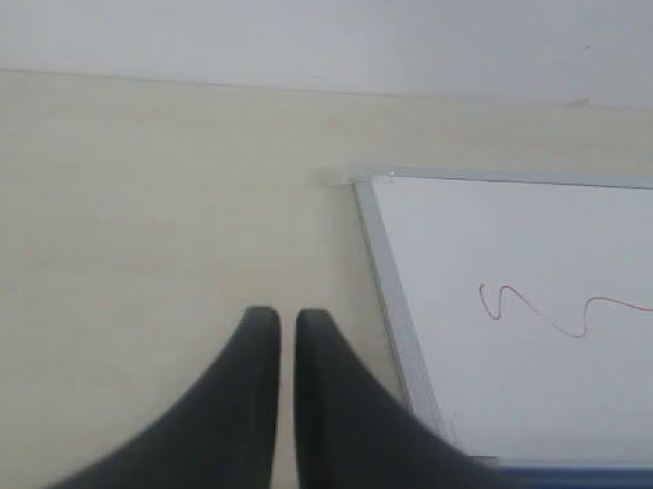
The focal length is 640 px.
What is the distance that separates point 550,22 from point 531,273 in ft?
1.06

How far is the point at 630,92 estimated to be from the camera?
0.70 metres

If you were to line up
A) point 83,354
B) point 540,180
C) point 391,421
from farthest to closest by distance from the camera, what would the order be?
point 540,180
point 83,354
point 391,421

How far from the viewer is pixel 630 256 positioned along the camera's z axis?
18.41 inches

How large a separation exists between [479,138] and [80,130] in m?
0.36

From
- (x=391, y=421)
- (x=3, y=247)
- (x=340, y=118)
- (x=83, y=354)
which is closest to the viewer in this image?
(x=391, y=421)

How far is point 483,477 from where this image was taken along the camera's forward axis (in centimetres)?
6.5

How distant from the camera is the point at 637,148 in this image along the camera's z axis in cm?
62.3

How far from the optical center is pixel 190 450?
0.228 feet

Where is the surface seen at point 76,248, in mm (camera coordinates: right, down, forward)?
(-166, 3, 424)

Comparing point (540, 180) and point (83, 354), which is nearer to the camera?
point (83, 354)

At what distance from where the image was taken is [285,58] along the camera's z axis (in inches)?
25.40

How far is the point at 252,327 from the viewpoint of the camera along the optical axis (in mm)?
110

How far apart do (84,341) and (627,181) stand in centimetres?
44.4

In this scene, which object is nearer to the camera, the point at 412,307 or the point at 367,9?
the point at 412,307

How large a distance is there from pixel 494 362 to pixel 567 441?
5.5 cm

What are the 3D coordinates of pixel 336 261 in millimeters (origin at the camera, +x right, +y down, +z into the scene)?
(7, 11, 437)

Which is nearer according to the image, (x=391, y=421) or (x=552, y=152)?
(x=391, y=421)

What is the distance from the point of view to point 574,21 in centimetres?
64.2

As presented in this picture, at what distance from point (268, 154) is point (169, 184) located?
3.72 inches

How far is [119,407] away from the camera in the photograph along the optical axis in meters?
0.33

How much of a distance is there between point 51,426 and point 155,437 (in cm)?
27.9

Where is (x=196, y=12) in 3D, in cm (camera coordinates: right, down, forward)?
(-12.7, -22.6, 61.3)
